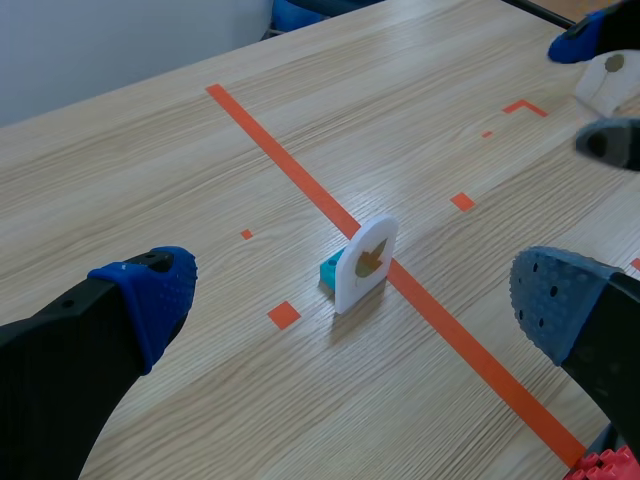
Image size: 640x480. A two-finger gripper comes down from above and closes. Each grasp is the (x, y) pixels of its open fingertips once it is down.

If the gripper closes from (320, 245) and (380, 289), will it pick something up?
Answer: Yes

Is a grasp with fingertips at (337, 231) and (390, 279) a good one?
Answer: Yes

